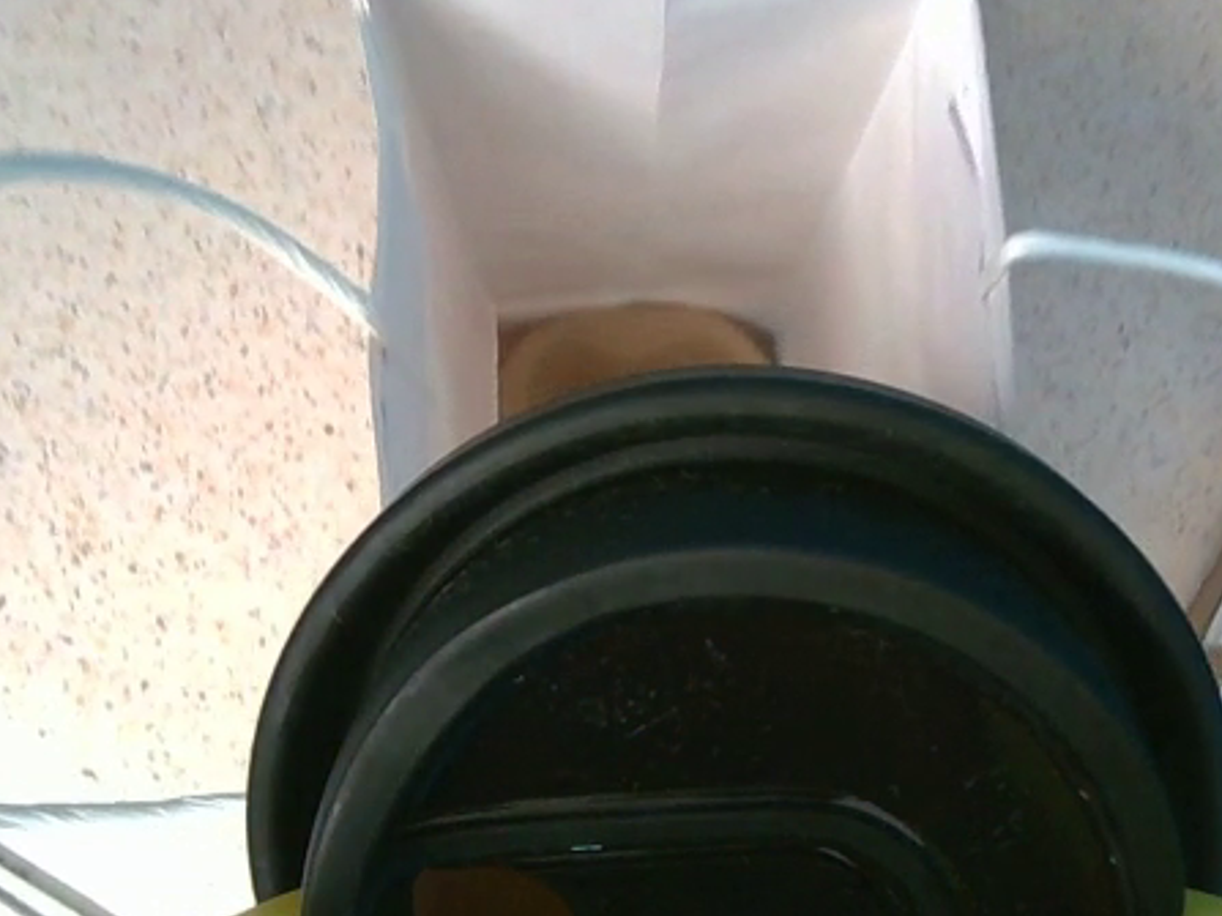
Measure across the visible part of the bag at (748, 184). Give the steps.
Actual size ≈ 10.9 cm
Endpoints: (380, 204), (995, 172)
Size in the image = √((995 - 380)² + (204 - 172)²) = 616 px
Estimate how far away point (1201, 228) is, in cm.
48.5
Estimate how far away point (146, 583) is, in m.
0.409
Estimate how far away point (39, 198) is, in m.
0.419
